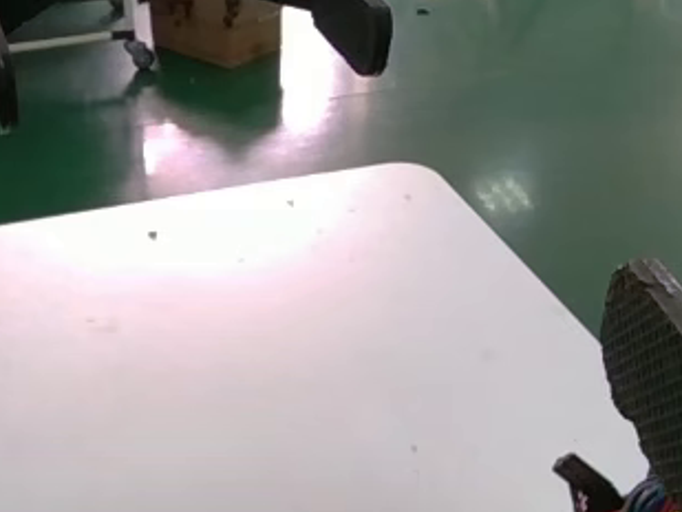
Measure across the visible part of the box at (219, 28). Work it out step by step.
Actual size: about 40.8 cm
Endpoints: (151, 11), (279, 43)
Size in the image = sqrt((279 - 151)^2 + (43 - 11)^2) = 132 px
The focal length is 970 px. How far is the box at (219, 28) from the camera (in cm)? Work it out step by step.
Depth = focal length * actual size / size in the image = 970 * 40.8 / 132 = 299.8 cm
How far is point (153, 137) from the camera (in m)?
2.549
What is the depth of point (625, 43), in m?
2.973
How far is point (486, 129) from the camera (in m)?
2.534
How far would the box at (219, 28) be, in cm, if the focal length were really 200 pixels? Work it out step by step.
Depth = focal length * actual size / size in the image = 200 * 40.8 / 132 = 61.8 cm
